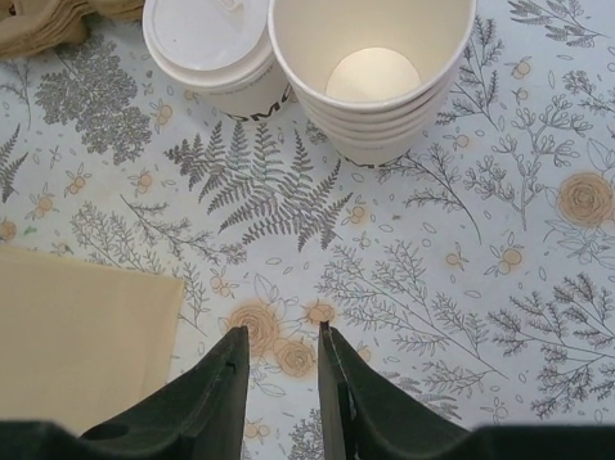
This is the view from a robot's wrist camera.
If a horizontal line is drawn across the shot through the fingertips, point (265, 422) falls below it.
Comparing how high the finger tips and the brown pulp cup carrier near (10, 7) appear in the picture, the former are lower.
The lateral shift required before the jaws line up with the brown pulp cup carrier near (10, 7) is 9.2 inches left.
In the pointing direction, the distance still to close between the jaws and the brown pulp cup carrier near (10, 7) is 14.2 inches.
